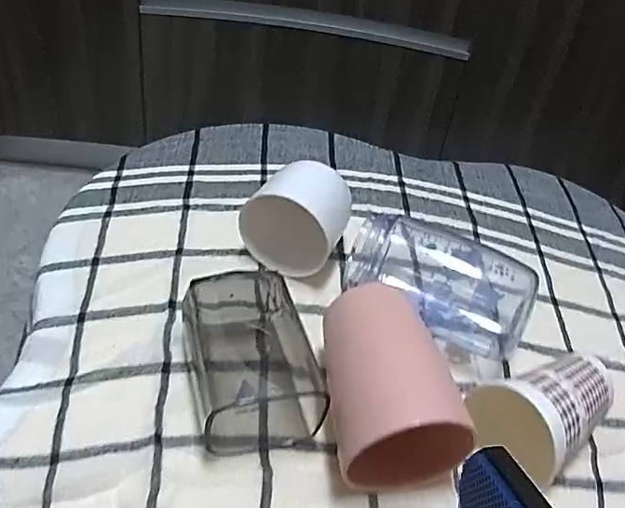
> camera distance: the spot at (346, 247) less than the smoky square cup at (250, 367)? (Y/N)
N
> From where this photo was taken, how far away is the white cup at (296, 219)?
14.9 inches
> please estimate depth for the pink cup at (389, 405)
10.7 inches
